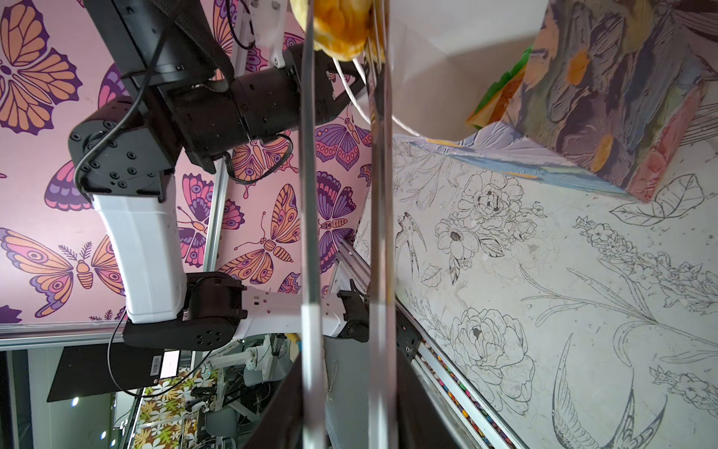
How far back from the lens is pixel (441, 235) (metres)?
0.498 m
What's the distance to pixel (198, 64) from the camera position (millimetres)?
199 mm
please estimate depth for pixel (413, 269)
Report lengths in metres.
0.556 m
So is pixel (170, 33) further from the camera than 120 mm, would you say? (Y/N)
Y
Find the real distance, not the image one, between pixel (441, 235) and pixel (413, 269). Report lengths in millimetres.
104 mm
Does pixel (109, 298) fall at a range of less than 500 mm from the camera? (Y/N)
N
